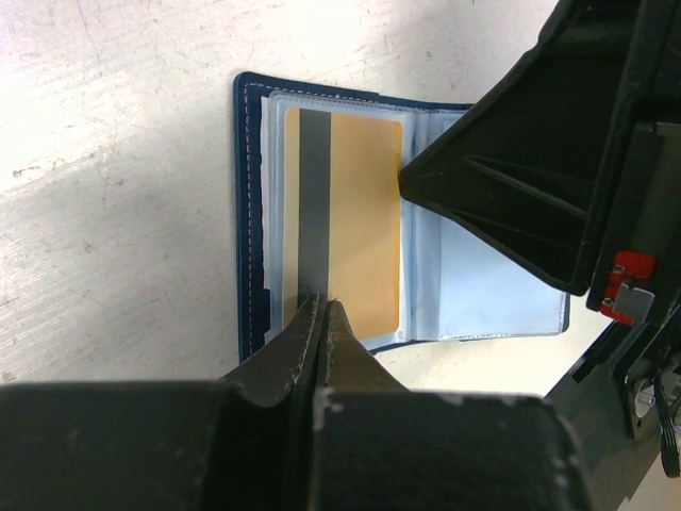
To reach the tan-gold credit card, what x, y, z offset in inches should be added to the fingertip position? Axes are the camera's: x right, y down, z forward.
(0.3, -2.2, 0.2)

